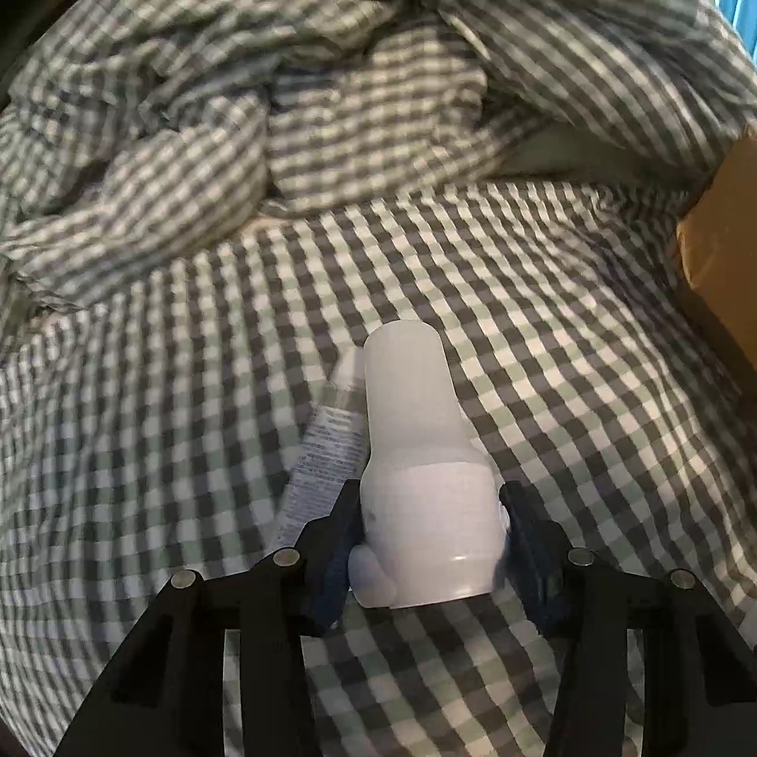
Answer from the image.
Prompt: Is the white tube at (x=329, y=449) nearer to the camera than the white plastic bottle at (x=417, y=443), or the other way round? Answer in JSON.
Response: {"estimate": "white plastic bottle"}

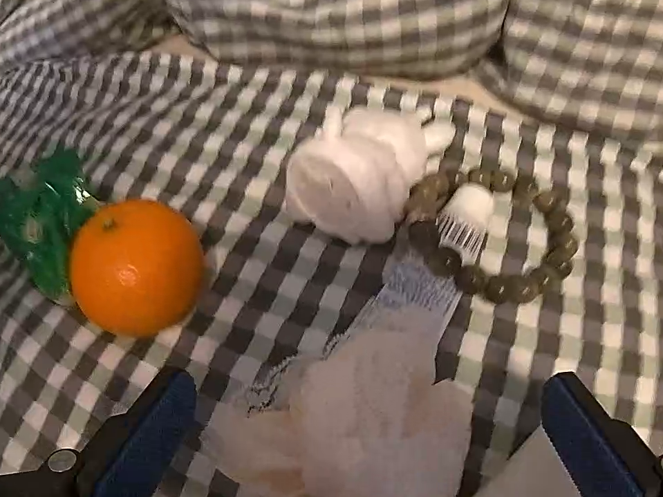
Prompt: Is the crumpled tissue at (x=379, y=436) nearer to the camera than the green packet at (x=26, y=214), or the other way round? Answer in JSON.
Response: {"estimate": "crumpled tissue"}

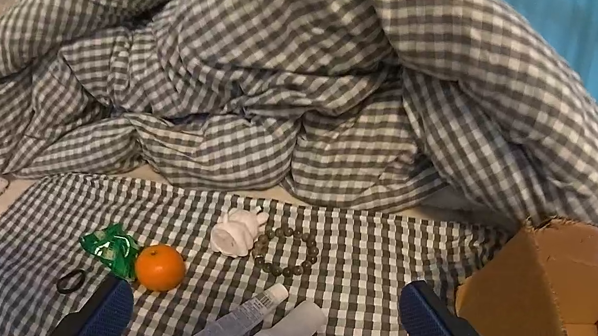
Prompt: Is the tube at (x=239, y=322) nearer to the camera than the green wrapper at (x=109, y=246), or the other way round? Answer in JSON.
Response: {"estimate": "tube"}

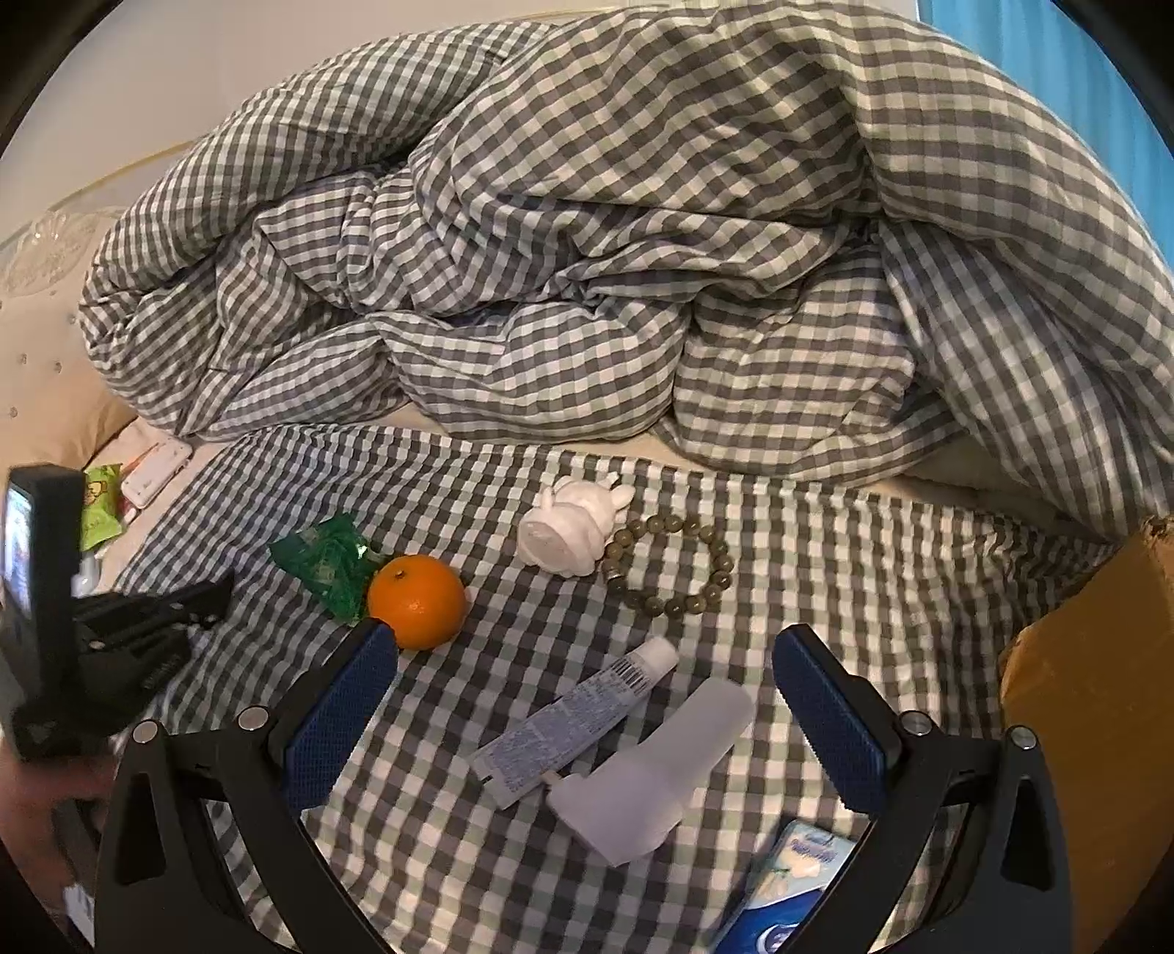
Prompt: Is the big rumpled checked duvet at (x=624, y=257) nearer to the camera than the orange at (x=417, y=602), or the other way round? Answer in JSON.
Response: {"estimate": "orange"}

